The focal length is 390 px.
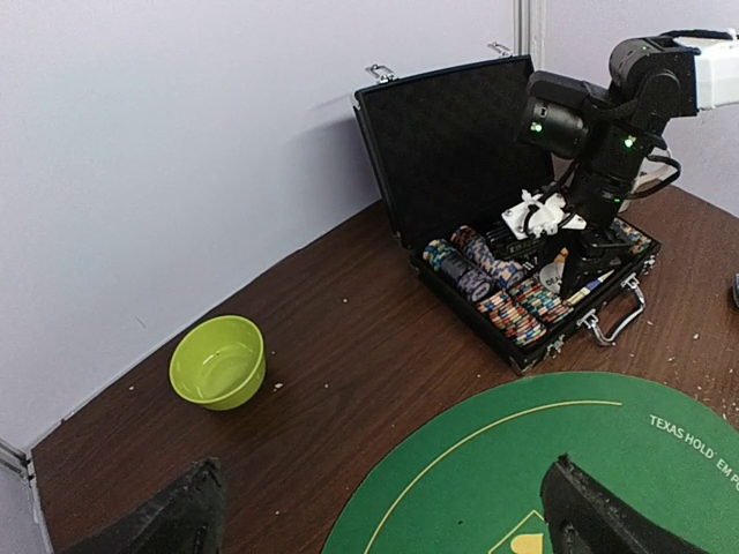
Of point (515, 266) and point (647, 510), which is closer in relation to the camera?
point (647, 510)

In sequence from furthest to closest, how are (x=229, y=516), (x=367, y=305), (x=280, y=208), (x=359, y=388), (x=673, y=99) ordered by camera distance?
1. (x=280, y=208)
2. (x=367, y=305)
3. (x=359, y=388)
4. (x=229, y=516)
5. (x=673, y=99)

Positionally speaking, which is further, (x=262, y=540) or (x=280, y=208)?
(x=280, y=208)

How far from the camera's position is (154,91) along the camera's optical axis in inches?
13.40

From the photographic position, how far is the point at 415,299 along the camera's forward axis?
47.6 centimetres

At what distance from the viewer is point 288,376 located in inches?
16.43

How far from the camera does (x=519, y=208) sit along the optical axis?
0.358m

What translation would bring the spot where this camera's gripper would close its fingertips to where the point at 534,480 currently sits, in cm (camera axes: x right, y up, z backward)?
(13.6, -11.9, -20.6)

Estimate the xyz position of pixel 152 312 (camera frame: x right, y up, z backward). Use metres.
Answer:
(-0.308, -0.032, -0.463)

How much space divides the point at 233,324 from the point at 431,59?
53.0cm

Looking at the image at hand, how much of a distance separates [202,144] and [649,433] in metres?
0.588

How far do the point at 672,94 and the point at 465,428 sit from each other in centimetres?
34.5

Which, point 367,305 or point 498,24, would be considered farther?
point 498,24

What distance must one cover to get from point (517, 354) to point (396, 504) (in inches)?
7.21

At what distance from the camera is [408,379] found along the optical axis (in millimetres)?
398

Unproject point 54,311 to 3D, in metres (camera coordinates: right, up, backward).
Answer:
(-0.400, -0.028, -0.361)

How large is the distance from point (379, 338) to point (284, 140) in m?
0.294

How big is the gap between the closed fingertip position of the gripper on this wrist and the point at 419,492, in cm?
25.3

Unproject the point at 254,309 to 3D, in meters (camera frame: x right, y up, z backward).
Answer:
(-0.167, -0.028, -0.497)

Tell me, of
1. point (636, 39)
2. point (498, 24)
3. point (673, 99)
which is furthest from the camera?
point (498, 24)

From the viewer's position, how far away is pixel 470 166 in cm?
50.2

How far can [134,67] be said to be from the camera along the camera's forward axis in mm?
311

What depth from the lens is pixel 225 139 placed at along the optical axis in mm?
434

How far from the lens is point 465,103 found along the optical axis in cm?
47.0

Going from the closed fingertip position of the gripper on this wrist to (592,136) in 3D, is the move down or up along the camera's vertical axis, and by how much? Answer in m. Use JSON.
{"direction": "up", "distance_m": 0.187}

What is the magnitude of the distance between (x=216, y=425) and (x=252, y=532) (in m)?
0.128

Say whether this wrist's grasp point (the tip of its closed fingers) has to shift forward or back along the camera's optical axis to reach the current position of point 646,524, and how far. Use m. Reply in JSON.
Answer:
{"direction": "back", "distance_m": 0.039}
